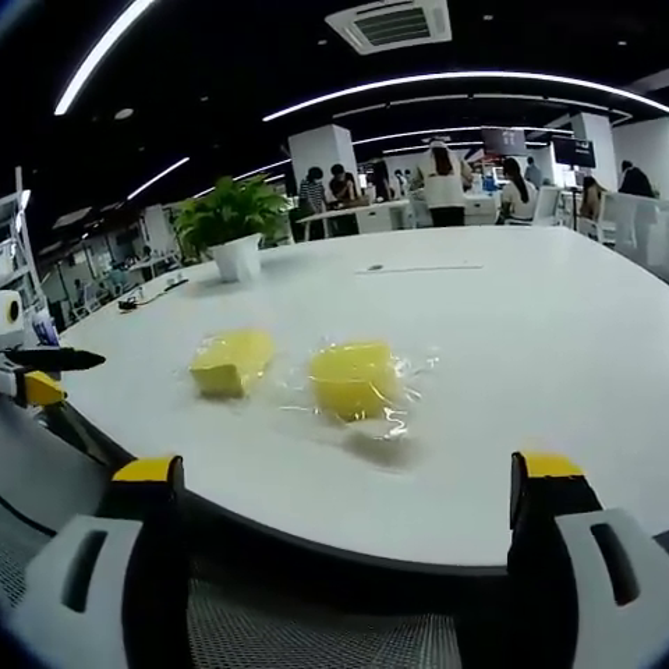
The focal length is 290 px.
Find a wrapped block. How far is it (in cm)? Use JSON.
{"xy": [354, 378], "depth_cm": 25.0}
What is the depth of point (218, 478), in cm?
20.9
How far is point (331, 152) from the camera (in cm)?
503.6
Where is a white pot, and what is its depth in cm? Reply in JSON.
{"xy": [237, 259], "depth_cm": 82.9}
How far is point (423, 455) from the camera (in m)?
0.204
